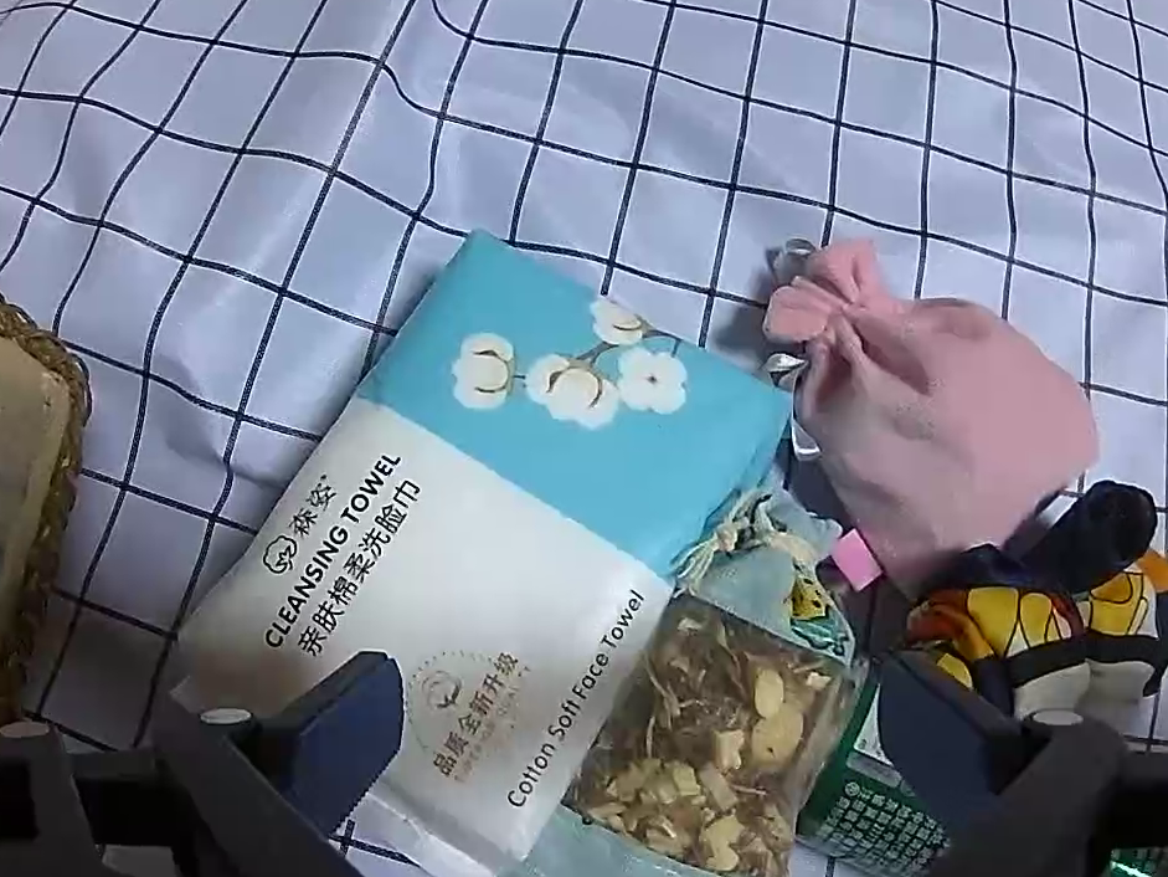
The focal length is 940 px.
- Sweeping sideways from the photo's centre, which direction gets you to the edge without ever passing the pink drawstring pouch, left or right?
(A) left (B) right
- A
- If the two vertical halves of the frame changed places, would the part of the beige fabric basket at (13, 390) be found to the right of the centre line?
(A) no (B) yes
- B
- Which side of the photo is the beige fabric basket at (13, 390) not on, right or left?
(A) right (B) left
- A
